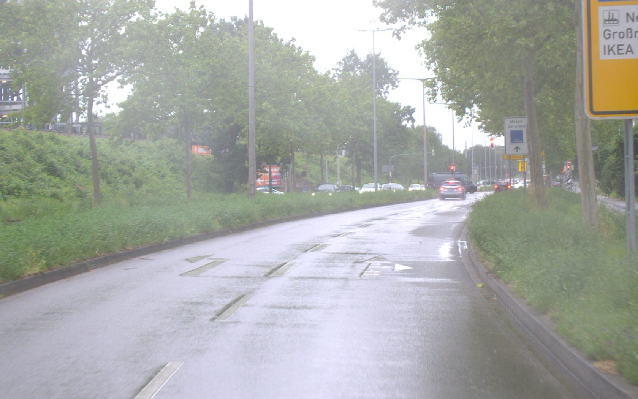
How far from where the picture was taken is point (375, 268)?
783 inches

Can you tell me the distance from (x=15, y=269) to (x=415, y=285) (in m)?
5.12

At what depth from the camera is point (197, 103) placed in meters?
66.7

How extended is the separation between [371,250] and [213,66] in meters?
50.2

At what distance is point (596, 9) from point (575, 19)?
0.95 ft

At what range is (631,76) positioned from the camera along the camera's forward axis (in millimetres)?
16329

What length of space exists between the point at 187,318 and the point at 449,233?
4592 mm

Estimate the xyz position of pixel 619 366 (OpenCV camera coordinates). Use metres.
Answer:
(2.13, 1.18, 9.25)

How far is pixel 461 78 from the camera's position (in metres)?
16.8

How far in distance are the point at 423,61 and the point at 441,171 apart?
4.67 ft

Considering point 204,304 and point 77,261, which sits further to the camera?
point 77,261

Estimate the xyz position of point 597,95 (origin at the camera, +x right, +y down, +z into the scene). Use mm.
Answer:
(3515, -1302, 16463)

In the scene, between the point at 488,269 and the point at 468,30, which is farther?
the point at 488,269

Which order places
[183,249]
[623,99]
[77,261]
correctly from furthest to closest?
[183,249]
[77,261]
[623,99]

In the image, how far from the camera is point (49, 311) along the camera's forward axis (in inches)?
558

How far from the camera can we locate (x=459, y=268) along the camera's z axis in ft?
54.9

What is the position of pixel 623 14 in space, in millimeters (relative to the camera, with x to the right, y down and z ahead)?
(3806, -2302, 16312)

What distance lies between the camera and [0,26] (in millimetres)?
43797

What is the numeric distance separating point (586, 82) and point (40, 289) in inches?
295

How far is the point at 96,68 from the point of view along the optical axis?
5353 cm

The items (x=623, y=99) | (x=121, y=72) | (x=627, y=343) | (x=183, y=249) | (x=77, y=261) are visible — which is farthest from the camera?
(x=121, y=72)

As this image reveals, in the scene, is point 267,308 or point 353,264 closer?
point 267,308

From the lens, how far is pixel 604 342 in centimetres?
980
